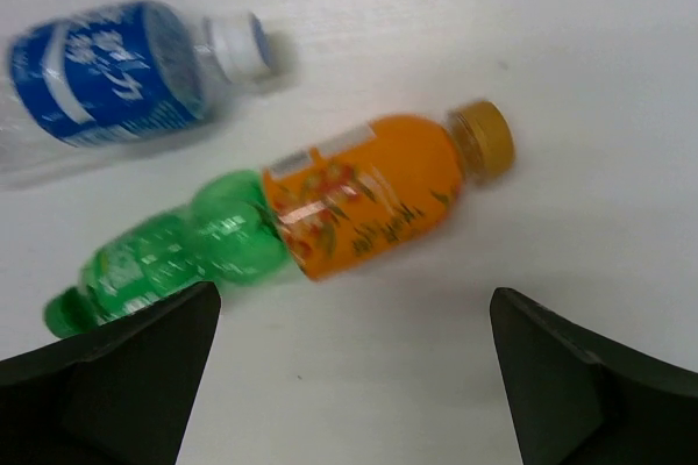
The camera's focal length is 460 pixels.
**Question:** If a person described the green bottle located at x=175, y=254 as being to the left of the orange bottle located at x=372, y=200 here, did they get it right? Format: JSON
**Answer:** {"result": "yes"}

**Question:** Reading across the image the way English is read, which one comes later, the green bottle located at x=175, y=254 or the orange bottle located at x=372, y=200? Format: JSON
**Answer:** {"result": "the orange bottle"}

